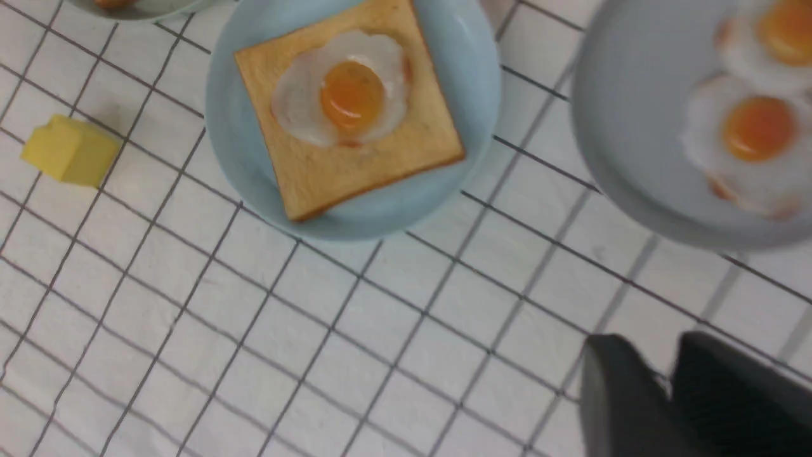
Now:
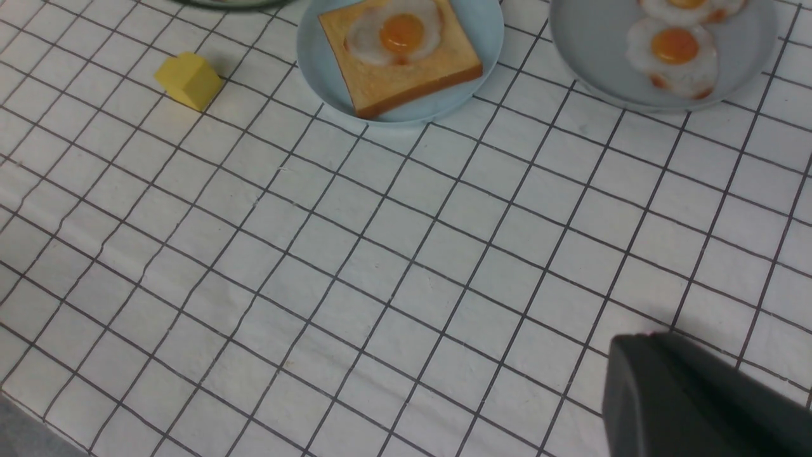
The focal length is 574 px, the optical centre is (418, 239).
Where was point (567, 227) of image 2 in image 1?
[560, 393]
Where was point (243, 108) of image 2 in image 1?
[149, 188]
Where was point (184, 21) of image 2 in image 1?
[62, 38]
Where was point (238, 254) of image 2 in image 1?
[158, 392]
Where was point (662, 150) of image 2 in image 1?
[703, 292]
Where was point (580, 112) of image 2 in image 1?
[598, 225]
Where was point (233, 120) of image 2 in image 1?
[137, 204]
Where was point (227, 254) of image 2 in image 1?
[145, 392]
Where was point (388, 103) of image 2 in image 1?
[334, 203]
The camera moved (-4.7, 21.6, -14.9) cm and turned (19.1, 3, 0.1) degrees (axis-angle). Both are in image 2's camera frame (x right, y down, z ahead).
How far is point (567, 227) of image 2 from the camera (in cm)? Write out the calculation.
Same point in image 1: (560, 393)
Lens distortion: small
Corrected for the turn = (560, 393) rotated by (-19.1, -3, -0.1) degrees = (549, 624)
Parallax in y = 624 - 227 = 397 px
Pixels from centre = 624 - 239 = 385 px
Depth = (focal length × move down - pixels from centre × move ahead) / parallax = (574 × 21.6 - 385 × (-14.9)) / 397 = (12398.4 - (-5736.5)) / 397 = 18134.9 / 397 = 45.7 cm
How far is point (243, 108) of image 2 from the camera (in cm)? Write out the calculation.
Same point in image 1: (149, 188)
Lens distortion: small
Corrected for the turn = (149, 188) rotated by (-19.1, -3, -0.1) degrees = (103, 384)
Parallax in y = 384 - 108 = 276 px
Pixels from centre = 384 - 239 = 145 px
Depth = (focal length × move down - pixels from centre × move ahead) / parallax = (574 × 21.6 - 145 × (-14.9)) / 276 = (12398.4 - (-2160.5)) / 276 = 14558.9 / 276 = 52.7 cm
